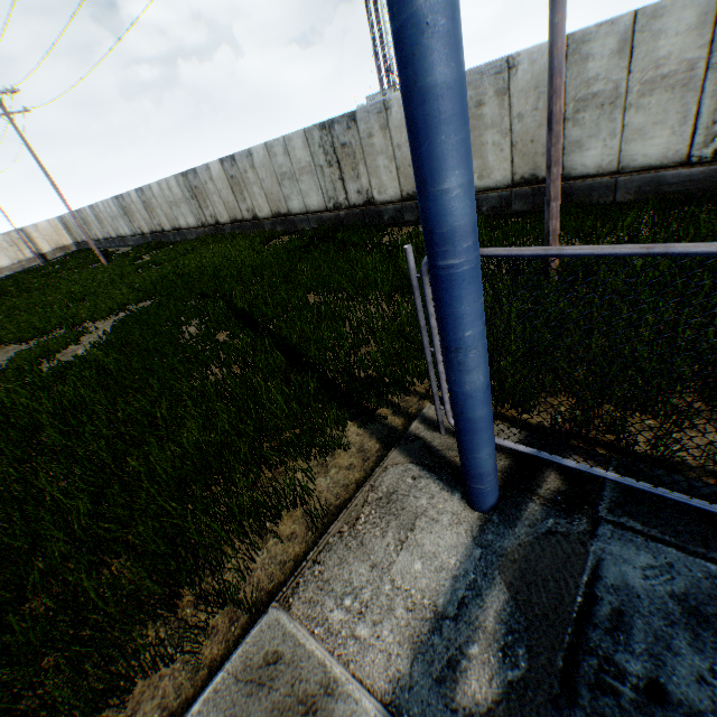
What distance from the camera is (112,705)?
110 inches

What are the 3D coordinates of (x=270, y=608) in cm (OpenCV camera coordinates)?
(-75, 213, 304)

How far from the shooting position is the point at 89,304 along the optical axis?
1417 cm

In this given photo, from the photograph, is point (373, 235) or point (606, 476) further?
point (373, 235)

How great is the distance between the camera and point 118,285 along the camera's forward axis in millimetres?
16141

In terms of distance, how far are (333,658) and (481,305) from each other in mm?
2739

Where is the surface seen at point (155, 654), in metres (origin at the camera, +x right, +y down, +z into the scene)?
(-1.68, 2.45, 2.97)

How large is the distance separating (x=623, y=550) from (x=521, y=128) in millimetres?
9973

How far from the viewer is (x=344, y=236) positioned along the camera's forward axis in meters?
12.6

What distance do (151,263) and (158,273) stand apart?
3999 mm

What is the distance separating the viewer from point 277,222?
55.6ft

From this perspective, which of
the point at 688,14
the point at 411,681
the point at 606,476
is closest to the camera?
the point at 411,681

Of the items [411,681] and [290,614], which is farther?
[290,614]

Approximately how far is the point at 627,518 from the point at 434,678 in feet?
6.39

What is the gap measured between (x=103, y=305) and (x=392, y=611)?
595 inches

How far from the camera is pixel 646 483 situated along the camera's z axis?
3.10m

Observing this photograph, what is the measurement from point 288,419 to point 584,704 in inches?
156

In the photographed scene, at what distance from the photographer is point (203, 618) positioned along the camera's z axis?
10.8ft

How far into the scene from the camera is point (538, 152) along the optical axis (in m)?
9.22

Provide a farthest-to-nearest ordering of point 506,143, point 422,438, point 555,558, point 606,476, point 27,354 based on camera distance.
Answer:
point 27,354 > point 506,143 > point 422,438 > point 606,476 > point 555,558

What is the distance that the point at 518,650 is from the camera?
2.41 meters

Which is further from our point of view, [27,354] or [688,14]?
[27,354]

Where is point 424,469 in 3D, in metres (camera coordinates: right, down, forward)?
(0.70, 1.18, 3.81)
